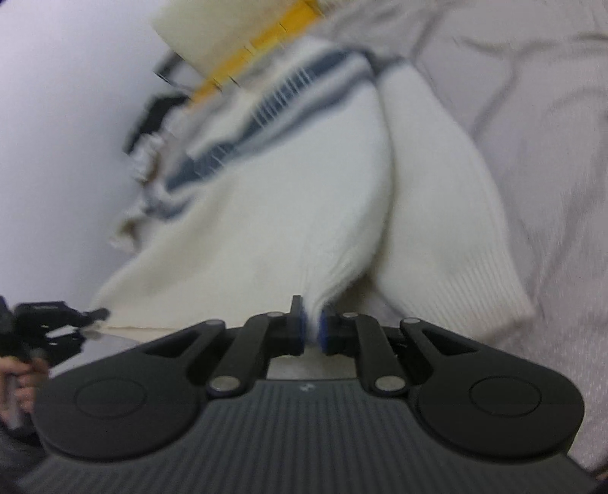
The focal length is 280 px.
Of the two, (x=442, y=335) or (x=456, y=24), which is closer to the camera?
(x=442, y=335)

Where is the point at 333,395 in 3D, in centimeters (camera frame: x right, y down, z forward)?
(0.5, 3.5, 5.5)

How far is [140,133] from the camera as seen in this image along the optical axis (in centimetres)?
115.3

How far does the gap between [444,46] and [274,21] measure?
88.9 centimetres

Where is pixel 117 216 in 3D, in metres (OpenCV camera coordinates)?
(-0.865, -0.090, 1.055)

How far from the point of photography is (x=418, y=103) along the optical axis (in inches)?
10.36

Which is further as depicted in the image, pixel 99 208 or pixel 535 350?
pixel 99 208

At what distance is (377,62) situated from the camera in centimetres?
33.4

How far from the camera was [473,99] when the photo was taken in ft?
0.771

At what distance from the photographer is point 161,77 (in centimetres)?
114.7

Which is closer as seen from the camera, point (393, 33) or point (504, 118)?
point (504, 118)

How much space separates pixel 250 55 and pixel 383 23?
1.848 feet

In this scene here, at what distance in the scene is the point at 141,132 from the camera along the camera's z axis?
1156 mm

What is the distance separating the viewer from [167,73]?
114.5 cm

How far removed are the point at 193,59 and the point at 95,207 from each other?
79.4 centimetres

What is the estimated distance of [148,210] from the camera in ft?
2.162

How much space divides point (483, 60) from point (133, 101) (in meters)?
1.697

